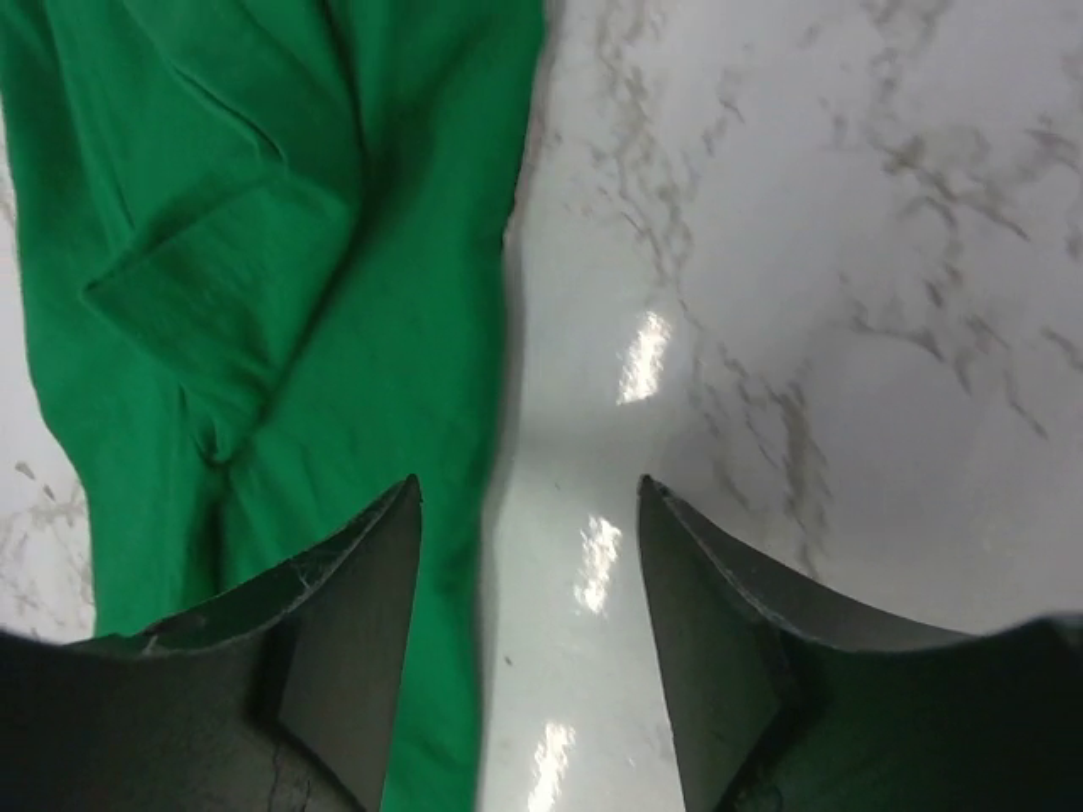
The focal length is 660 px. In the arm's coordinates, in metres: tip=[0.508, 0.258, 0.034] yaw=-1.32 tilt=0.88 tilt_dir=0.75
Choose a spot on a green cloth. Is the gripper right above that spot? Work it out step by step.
Green cloth: at (264, 186)
Spot straight below the gripper: (564, 484)
Error right in the image: about -0.058 m
Error up in the image: about 0.071 m
Image right, in the arm's axes = (cos(yaw), sin(yaw)) = (cos(-1.32), sin(-1.32)) = (0.248, -0.969)
Image up, in the arm's axes = (-sin(yaw), cos(yaw)) = (0.969, 0.248)
Move = error right * image right + error up * image up = -0.058 * (0.248, -0.969) + 0.071 * (0.969, 0.248) = (0.054, 0.074) m
New position = tip + move = (0.508, 0.258) + (0.054, 0.074) = (0.562, 0.332) m
Length of the move = sqrt(0.054^2 + 0.074^2) = 0.092 m
Lined up (within 0.02 m)? 0.092 >= 0.02, so no
